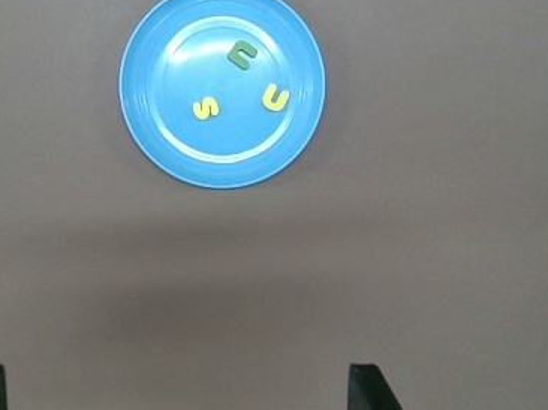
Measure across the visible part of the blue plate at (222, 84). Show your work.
Real span ~ 19.9 cm
Edges: (119, 85), (325, 85)
Span in pixels = 325 - 119 = 206 px
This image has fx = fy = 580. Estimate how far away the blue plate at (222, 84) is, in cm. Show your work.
Distance = focal length * real span / span in pixels = 580 * 19.9 / 206 = 56.0 cm
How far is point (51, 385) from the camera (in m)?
0.613
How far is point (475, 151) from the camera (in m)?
0.592
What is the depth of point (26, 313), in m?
0.604
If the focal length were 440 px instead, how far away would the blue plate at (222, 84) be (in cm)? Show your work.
Distance = focal length * real span / span in pixels = 440 * 19.9 / 206 = 42.5 cm
